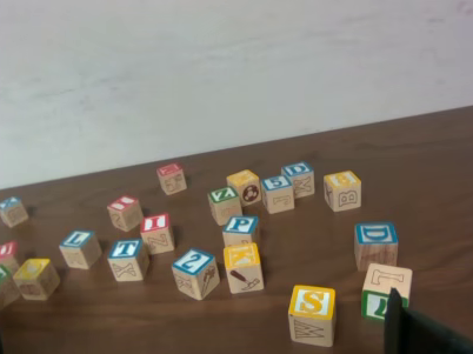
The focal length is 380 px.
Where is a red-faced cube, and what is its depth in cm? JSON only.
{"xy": [157, 233], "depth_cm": 40.1}
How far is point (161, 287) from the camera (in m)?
0.367
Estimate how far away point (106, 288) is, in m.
0.383
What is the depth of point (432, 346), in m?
0.079
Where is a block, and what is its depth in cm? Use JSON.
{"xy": [313, 299], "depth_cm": 27.4}
